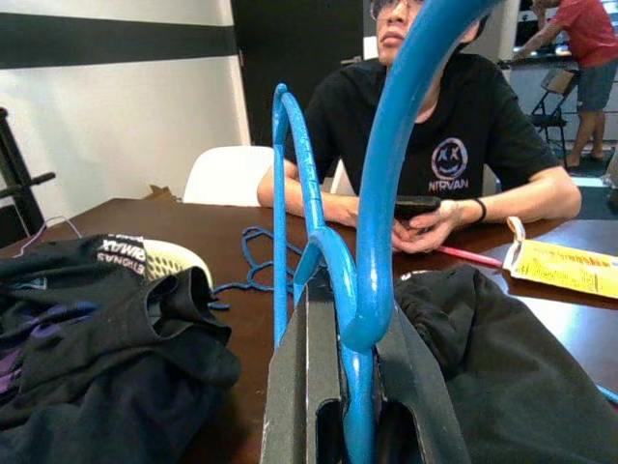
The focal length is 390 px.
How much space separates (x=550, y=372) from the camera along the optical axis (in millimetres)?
288

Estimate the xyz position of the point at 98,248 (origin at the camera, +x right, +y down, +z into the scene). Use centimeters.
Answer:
(-24.9, 2.8, 47.1)

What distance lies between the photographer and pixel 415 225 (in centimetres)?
54.9

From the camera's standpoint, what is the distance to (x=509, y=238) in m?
0.606

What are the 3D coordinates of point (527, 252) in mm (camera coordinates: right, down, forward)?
(299, 37, 531)

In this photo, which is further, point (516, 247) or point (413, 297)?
point (516, 247)

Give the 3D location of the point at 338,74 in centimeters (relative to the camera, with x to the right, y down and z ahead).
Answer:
(6.5, -31.7, 82.8)

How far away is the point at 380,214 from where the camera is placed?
0.062 meters

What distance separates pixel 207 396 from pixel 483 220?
1.663 ft

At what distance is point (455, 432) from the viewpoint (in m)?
0.062

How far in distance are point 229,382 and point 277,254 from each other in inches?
5.29

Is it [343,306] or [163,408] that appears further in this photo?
[163,408]

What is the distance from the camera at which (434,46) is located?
53 mm

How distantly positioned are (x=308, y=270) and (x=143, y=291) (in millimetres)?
179

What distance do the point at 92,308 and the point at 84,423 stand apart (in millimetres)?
140

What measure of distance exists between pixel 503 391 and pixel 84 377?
27.3 centimetres

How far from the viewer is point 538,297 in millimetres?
466

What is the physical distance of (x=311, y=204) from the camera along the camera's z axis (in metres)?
0.113

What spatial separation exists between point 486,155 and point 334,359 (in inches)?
32.43

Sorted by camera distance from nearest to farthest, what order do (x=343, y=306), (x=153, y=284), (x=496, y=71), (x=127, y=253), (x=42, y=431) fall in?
(x=343, y=306)
(x=42, y=431)
(x=153, y=284)
(x=127, y=253)
(x=496, y=71)

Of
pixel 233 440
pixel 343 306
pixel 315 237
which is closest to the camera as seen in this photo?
pixel 343 306

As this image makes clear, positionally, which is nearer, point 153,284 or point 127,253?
point 153,284

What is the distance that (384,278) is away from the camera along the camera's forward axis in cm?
6.3
